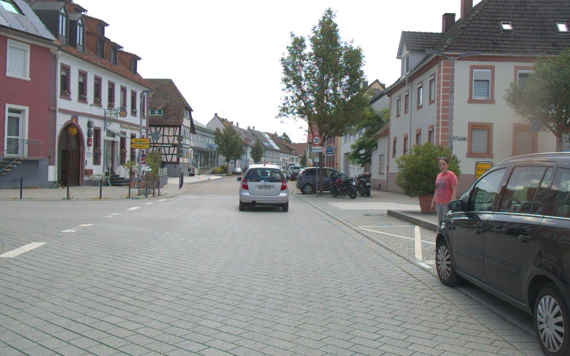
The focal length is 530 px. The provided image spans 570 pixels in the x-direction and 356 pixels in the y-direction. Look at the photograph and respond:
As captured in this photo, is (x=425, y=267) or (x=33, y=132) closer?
(x=425, y=267)

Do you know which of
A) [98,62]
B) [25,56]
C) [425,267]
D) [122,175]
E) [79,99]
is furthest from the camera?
[122,175]

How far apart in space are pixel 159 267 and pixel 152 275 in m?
0.68

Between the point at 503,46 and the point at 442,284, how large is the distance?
77.5 feet

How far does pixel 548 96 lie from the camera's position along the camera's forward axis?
11.4 meters

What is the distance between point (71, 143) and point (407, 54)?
22428 mm

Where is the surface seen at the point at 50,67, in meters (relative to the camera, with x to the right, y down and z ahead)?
(-13.31, -5.99, 30.51)

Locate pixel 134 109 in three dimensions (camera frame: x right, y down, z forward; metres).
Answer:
(-12.38, -5.38, 44.13)

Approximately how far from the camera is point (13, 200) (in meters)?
21.1

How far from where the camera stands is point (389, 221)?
48.1ft

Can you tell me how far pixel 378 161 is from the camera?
4304 centimetres

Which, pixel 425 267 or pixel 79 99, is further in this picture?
pixel 79 99

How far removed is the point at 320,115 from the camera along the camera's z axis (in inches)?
1119

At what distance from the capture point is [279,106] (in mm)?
30641

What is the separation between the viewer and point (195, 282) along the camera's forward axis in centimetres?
703

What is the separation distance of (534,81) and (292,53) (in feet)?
65.1

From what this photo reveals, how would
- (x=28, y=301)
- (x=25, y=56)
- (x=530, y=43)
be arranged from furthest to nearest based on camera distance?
(x=25, y=56) → (x=530, y=43) → (x=28, y=301)

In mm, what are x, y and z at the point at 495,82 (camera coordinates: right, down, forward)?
(10780, -4646, 26918)

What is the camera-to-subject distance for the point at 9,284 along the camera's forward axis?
6.96 metres

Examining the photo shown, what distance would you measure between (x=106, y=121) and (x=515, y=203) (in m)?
36.5

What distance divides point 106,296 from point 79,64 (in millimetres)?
30965

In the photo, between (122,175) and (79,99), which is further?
(122,175)

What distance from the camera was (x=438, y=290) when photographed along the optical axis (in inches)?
257
